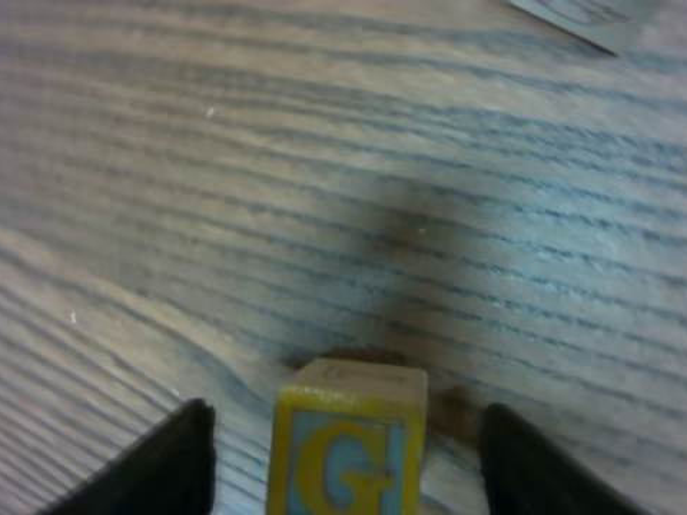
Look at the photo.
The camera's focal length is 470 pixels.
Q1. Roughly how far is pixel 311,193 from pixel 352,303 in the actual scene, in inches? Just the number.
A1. 1.2

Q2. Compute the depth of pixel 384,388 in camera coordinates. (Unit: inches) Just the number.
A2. 3.7

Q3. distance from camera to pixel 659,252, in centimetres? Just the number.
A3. 10.7

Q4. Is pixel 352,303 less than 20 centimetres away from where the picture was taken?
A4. yes

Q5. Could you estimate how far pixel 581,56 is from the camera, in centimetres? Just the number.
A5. 11.3

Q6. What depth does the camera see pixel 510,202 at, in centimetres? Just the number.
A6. 11.4

